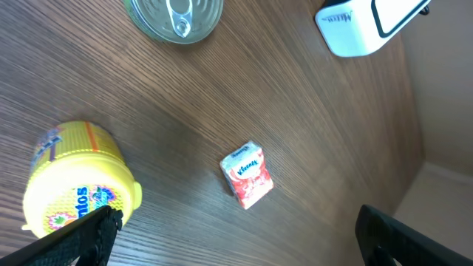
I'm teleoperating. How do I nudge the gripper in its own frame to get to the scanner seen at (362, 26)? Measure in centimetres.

15.2 cm to the right, then 6.3 cm up, then 24.5 cm forward.

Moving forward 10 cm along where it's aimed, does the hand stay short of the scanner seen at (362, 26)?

Yes.

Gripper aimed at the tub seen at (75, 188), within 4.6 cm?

No.

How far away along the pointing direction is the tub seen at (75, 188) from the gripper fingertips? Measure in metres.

Approx. 0.027 m.

